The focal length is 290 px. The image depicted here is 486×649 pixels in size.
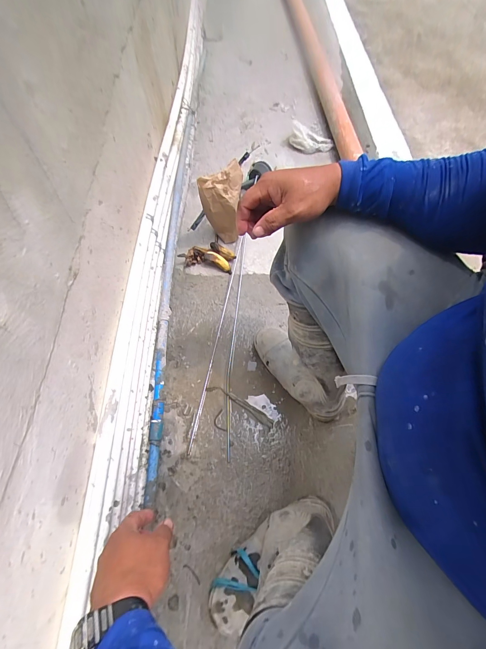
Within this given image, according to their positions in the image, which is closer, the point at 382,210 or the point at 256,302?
the point at 382,210

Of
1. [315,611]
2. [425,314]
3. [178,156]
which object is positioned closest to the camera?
[315,611]

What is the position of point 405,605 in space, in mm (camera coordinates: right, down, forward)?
(138, 238, 245)

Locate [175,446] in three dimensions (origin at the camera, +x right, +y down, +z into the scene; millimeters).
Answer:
(-164, 297, 703)

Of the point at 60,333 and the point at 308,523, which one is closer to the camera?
the point at 60,333

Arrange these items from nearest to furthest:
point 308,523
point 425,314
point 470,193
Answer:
point 470,193 → point 425,314 → point 308,523

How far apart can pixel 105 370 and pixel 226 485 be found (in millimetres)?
390

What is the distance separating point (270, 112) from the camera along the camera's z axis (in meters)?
1.32

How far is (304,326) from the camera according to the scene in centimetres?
54.7

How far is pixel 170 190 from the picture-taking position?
825 mm

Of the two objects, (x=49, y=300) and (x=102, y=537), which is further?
(x=102, y=537)

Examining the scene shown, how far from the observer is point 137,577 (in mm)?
281

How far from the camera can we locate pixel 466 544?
0.720ft

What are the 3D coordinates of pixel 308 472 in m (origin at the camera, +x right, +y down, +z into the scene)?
(0.157, 0.351, 0.686)

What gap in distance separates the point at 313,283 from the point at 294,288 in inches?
2.25

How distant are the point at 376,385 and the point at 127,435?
0.44m

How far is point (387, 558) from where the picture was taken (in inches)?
10.58

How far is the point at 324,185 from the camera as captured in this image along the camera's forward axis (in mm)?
366

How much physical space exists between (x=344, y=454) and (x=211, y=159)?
3.632 ft

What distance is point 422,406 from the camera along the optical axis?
0.869 ft

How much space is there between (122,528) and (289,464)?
1.444ft

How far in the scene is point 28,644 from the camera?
316mm

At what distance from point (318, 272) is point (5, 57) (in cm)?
41.3
